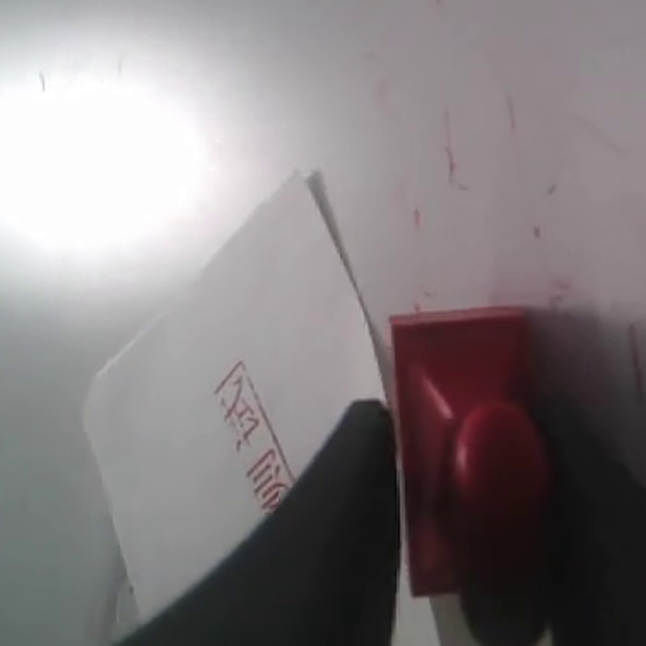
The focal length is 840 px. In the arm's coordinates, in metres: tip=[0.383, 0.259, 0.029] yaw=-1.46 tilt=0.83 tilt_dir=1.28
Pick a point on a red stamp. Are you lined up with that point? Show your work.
Red stamp: at (469, 433)
Going straight down, the gripper lands at: (451, 494)
Offset right in the picture ≈ 0.015 m
Offset up in the picture ≈ 0.014 m
Picture right, in the arm's axes = (cos(yaw), sin(yaw)) = (cos(-1.46), sin(-1.46)) = (0.111, -0.994)
Picture up, in the arm's axes = (-sin(yaw), cos(yaw)) = (0.994, 0.111)
Move = offset right · picture right + offset up · picture up = 0.015 · (0.111, -0.994) + 0.014 · (0.994, 0.111) = (0.016, -0.013) m
Target = tip + move = (0.383, 0.259) + (0.016, -0.013) = (0.399, 0.246) m
Length of the move = √(0.016² + (-0.013)²) = 0.021 m
Lined up (within 0.02 m)? 0.021 ≥ 0.02, so no
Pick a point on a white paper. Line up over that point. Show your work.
White paper: at (223, 381)
Going straight down, the gripper lands at: (451, 494)
Offset right in the picture ≈ -0.091 m
Offset up in the picture ≈ -0.001 m
Picture right, in the arm's axes = (cos(yaw), sin(yaw)) = (cos(-1.46), sin(-1.46)) = (0.111, -0.994)
Picture up, in the arm's axes = (-sin(yaw), cos(yaw)) = (0.994, 0.111)
Move = offset right · picture right + offset up · picture up = -0.091 · (0.111, -0.994) + (-0.001) · (0.994, 0.111) = (-0.011, 0.090) m
Target = tip + move = (0.383, 0.259) + (-0.011, 0.090) = (0.372, 0.349) m
Length of the move = √((-0.011)² + 0.090²) = 0.091 m
Lined up before the move (within 0.02 m)? 0.091 ≥ 0.02, so no
